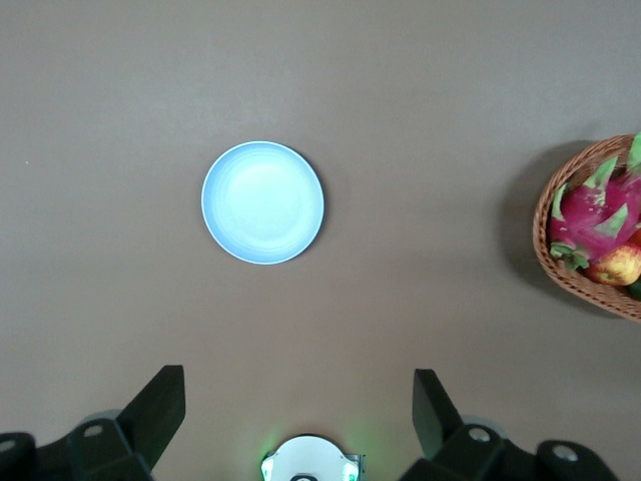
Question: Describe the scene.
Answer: A light blue plate sits on a plain grey-brown surface, with a wicker basket of fruit partly in view at the right. Two black gripper fingers and a white rounded device with a greenish glow show along the bottom edge.

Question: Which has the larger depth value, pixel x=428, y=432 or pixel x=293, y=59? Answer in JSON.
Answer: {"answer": "pixel x=293, y=59"}

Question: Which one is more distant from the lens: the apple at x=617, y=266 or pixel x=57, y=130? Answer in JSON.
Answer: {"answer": "pixel x=57, y=130"}

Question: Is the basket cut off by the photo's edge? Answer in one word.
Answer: Yes

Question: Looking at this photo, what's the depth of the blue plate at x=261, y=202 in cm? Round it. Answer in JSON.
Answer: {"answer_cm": 64}

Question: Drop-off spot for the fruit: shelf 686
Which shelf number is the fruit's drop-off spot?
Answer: Shelf 686

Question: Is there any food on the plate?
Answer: No, the plate is empty.

